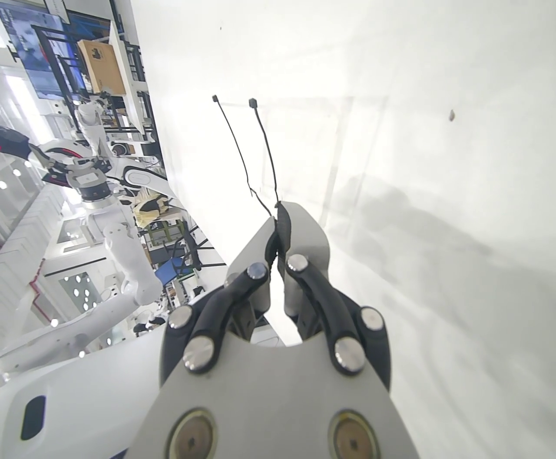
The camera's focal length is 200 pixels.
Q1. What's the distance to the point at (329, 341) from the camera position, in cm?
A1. I'd estimate 6.0 centimeters.

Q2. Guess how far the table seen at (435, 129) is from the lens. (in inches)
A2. It's 3.3 inches away.

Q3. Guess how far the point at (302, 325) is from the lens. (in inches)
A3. Roughly 3.3 inches.

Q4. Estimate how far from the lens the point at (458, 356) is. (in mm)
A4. It's roughly 98 millimeters from the lens.

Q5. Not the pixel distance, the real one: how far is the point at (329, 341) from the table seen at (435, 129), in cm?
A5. Around 9.4 centimeters, point to point.

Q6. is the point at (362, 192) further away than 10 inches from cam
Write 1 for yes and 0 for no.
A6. 0

